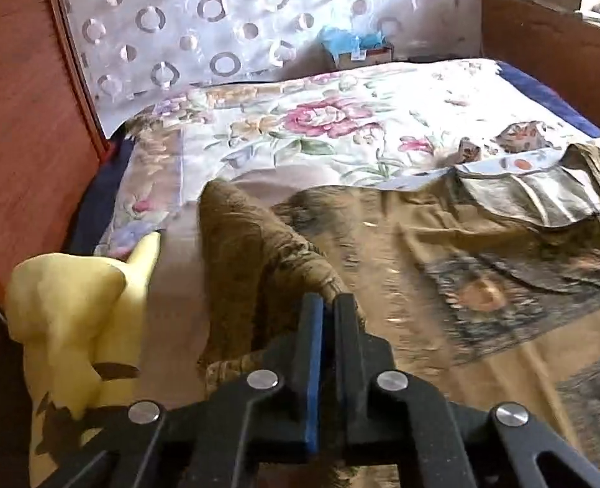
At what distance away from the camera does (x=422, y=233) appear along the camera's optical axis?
31.8cm

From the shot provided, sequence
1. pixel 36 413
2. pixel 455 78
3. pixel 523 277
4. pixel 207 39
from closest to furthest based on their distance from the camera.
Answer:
1. pixel 523 277
2. pixel 36 413
3. pixel 455 78
4. pixel 207 39

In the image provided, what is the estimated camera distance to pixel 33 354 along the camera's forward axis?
14.74 inches

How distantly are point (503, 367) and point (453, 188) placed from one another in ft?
0.623

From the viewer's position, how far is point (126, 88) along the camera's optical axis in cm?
178.4

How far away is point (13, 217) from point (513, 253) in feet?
2.614

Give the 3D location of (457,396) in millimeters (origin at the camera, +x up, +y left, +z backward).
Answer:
(-95, -93, -206)

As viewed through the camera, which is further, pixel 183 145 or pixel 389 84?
pixel 389 84

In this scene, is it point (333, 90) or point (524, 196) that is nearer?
point (524, 196)

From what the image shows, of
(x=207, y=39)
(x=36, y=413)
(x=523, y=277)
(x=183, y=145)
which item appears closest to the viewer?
(x=523, y=277)

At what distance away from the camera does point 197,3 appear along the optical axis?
5.165 feet

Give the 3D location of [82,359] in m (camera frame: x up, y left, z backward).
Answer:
(-0.120, 0.220, -0.331)

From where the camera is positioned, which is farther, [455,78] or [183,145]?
[455,78]

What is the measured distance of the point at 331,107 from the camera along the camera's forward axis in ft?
3.654

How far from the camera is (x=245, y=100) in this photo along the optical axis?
121.0 cm

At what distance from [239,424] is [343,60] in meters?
1.905

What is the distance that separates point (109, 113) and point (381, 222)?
6.624ft

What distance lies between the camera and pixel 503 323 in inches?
9.54

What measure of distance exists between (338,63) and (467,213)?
1.632 m

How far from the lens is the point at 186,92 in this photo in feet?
4.121

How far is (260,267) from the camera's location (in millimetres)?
168

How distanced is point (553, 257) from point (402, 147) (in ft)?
2.225

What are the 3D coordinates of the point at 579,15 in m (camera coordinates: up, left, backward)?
(1.016, -1.257, -1.153)
